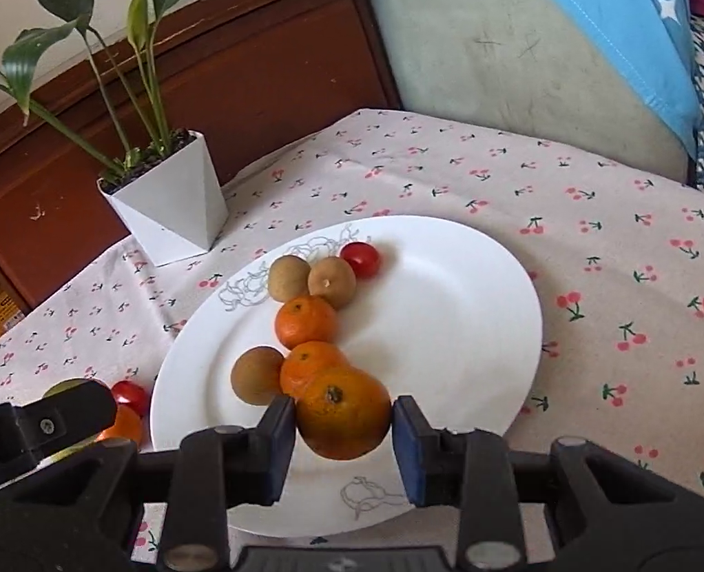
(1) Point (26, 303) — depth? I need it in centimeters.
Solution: Depth: 43.0 centimeters.
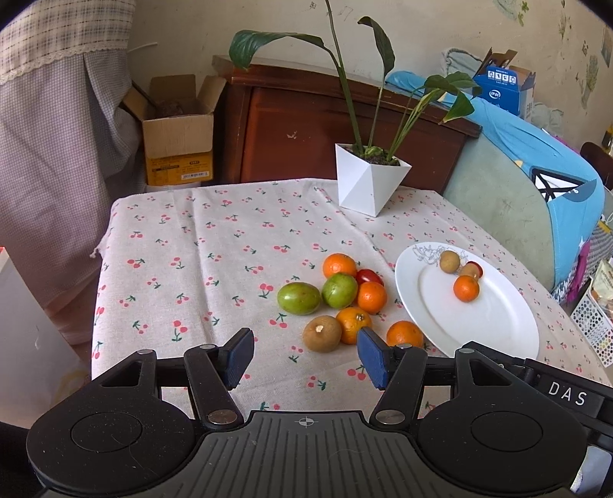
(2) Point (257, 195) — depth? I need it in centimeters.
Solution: Depth: 38.3 centimeters.
